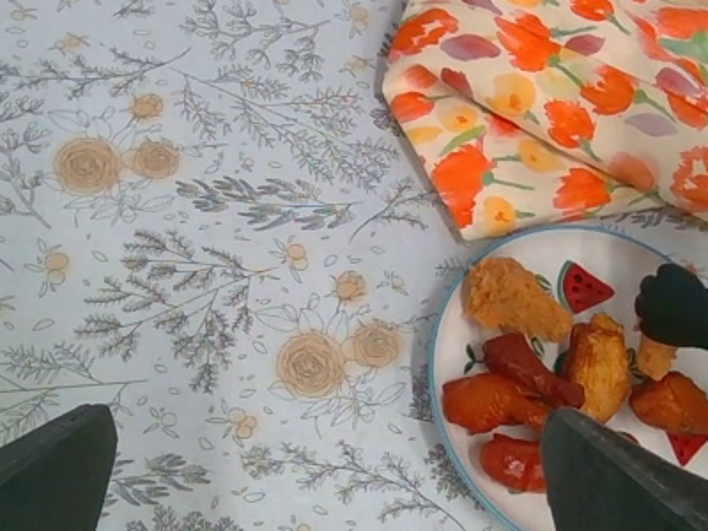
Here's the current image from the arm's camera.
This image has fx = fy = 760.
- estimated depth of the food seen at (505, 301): 42.8 centimetres
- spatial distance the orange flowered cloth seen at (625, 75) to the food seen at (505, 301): 17.9 centimetres
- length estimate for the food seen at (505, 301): 5.6 centimetres
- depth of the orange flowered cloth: 48.1 centimetres
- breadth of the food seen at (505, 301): 3.7 centimetres
